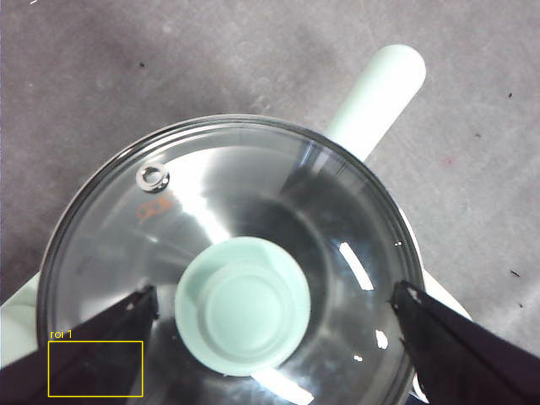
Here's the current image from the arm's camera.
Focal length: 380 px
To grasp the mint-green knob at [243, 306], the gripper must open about 5.0 centimetres.
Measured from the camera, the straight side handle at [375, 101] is 20.2 centimetres away.
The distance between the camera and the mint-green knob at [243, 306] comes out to 11.6 centimetres.
